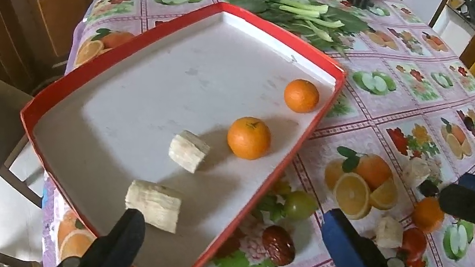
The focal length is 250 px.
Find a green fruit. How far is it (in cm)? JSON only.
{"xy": [301, 204], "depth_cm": 18.5}
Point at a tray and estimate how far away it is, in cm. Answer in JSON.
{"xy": [103, 127], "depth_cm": 20.5}
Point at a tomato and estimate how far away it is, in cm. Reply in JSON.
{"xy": [415, 243], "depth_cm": 16.6}
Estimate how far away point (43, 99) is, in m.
0.185
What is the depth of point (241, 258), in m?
0.172
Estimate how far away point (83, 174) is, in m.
0.176
